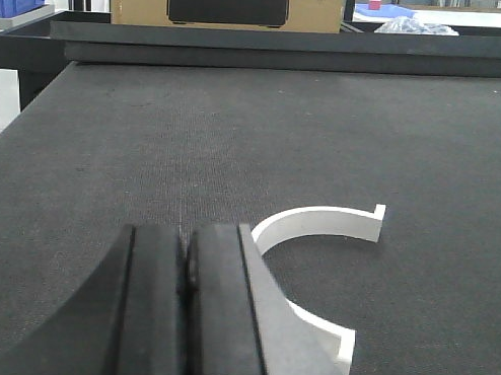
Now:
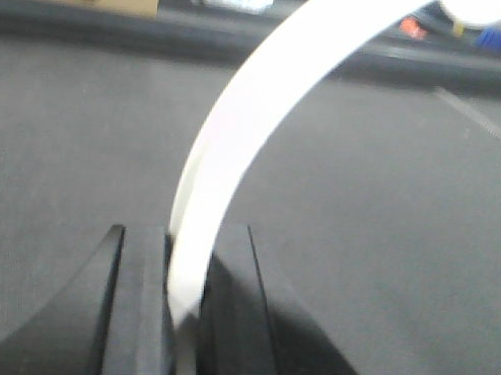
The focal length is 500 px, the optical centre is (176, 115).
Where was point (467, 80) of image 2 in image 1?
out of view
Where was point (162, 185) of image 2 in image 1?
[375, 148]
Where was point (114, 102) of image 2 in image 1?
[310, 100]
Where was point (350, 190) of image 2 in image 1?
out of view
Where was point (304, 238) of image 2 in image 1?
out of view
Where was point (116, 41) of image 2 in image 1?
[302, 62]
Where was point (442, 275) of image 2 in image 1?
out of view
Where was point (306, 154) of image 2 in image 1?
out of view
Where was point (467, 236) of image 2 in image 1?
out of view
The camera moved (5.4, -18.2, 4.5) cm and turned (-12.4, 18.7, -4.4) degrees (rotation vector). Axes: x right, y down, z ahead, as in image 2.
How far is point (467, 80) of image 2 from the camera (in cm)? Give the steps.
In image 1: out of view, so can't triangulate
Depth: about 124.3 cm
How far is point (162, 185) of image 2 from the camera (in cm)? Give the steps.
In image 1: (375, 148)
Lens distortion: small
Corrected for the turn = (375, 148) rotated by (12.4, -18.7, 4.4) degrees = (204, 48)
Shift in y = 48 - 185 = -137 px
Pixels from centre = 48 - 115 = -67 px
Depth = (focal length * move down - pixels from centre * move ahead) / shift = (500 * (-18.2) - (-67) * 4.5) / (-137) = (-9100 - (-301.5)) / (-137) = -8798.5 / (-137) = 64.2 cm
